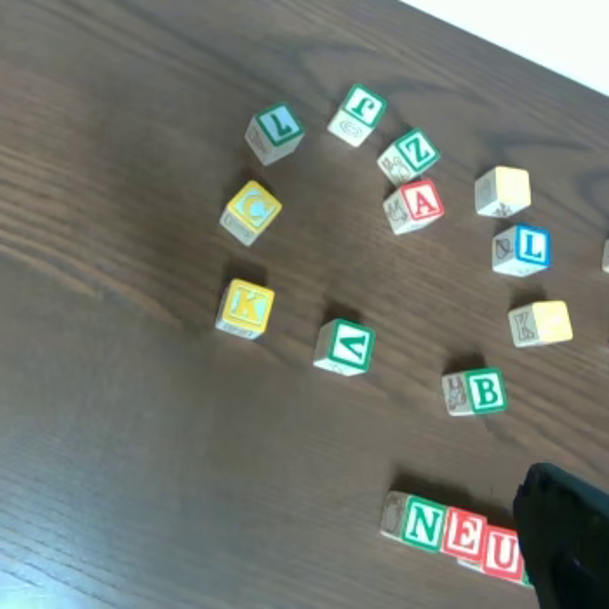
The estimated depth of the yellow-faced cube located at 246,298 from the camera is 0.379 m.
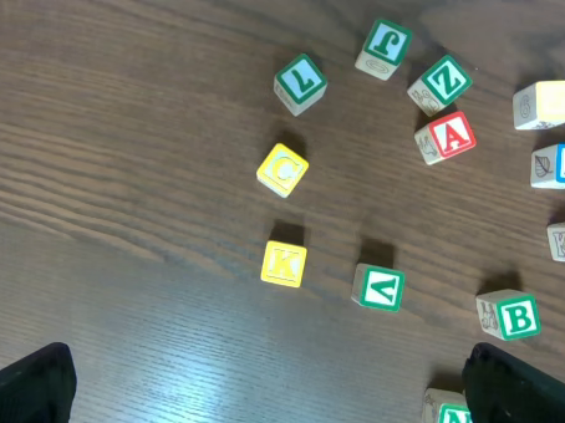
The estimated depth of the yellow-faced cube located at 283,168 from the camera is 0.304 m.
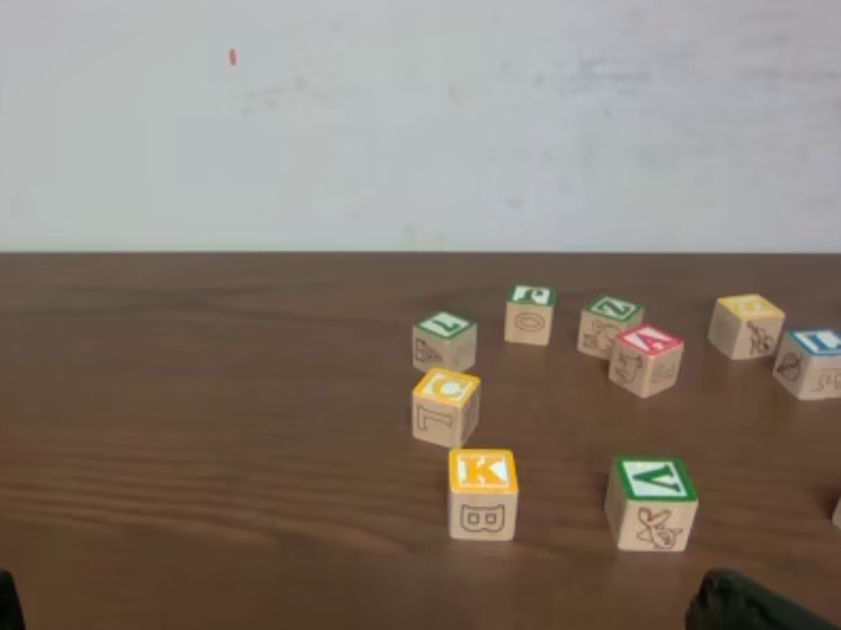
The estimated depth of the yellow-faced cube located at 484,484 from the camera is 0.311 m.
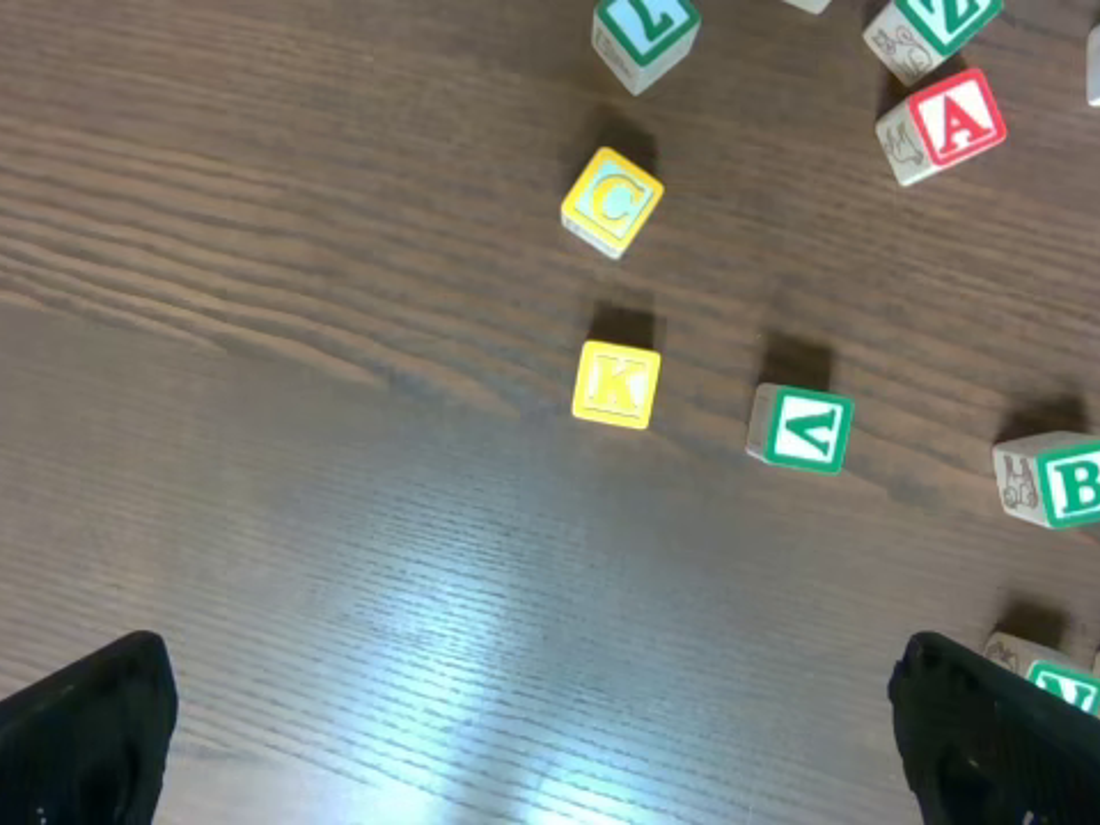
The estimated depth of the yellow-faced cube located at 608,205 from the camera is 0.285 m.
